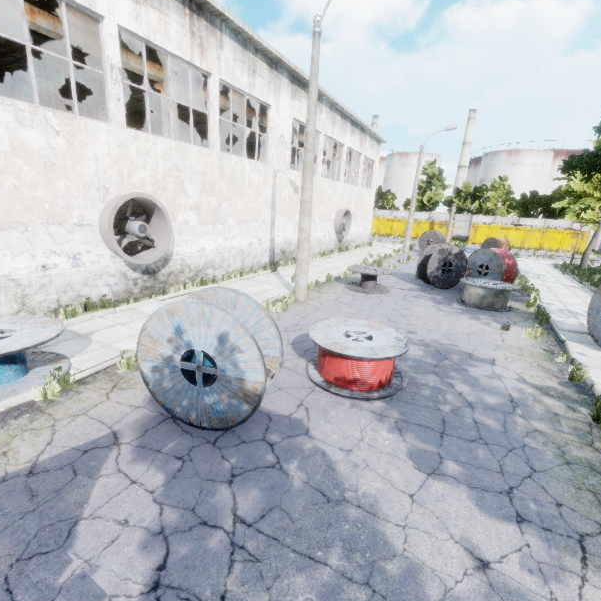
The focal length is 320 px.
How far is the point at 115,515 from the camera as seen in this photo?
3514 mm

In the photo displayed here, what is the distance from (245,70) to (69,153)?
28.4 ft

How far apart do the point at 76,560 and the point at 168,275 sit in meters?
10.0

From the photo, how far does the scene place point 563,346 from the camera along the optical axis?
30.6 ft

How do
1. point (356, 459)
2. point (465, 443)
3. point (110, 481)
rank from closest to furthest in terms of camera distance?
point (110, 481), point (356, 459), point (465, 443)

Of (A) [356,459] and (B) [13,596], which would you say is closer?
(B) [13,596]

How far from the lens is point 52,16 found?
996cm

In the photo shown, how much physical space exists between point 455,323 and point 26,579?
439 inches

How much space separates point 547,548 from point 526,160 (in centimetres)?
8248

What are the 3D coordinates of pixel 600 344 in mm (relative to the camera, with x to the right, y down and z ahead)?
(8764, 1293, 9475)

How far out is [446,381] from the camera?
22.7 feet

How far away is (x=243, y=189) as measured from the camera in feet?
48.9

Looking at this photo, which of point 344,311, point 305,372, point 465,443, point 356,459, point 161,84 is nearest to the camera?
point 356,459

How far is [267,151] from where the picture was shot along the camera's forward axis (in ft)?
53.2

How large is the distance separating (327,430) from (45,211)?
890 cm

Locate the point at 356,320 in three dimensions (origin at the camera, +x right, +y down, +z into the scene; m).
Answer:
(1.33, 0.48, 7.69)

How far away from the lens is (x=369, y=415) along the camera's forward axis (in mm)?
5588

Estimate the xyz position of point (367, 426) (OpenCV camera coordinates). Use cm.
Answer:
(111, 209, 530)

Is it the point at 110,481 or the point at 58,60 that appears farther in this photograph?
the point at 58,60

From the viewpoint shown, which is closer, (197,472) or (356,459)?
(197,472)

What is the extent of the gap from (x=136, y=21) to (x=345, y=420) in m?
12.3

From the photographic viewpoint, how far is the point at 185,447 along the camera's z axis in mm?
4570

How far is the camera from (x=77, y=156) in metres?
8.69
